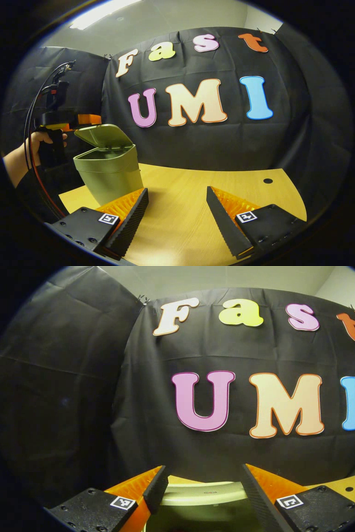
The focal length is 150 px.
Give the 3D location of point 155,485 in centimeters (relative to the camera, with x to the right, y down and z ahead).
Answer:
(-2.2, 8.3, 10.5)

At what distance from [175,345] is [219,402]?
0.396 metres

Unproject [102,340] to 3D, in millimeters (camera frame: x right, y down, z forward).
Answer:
(-410, -341, 650)

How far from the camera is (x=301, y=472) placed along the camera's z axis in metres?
0.419

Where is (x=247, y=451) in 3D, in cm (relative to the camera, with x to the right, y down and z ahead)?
(29.9, 26.3, 55.3)

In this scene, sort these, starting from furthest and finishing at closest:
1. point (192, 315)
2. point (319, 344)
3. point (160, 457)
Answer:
point (160, 457) → point (192, 315) → point (319, 344)

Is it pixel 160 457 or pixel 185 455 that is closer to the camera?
pixel 185 455

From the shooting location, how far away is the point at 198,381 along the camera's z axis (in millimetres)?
649

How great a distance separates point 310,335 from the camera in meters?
0.429

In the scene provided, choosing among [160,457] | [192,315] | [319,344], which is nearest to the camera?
[319,344]

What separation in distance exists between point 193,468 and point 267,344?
0.795 m

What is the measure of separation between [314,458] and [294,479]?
6.12 inches

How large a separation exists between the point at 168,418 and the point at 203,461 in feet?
0.993

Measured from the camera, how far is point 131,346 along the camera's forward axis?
0.835 m

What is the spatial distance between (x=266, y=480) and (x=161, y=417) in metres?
0.691

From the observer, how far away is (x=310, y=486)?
37.3 cm

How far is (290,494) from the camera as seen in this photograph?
5.8cm

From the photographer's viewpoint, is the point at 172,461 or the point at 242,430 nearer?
the point at 242,430

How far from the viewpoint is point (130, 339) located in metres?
0.834

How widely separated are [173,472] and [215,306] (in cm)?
111.0

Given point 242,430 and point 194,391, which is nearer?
point 242,430

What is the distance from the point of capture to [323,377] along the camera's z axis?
395 millimetres

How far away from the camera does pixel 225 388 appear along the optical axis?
58.7 cm
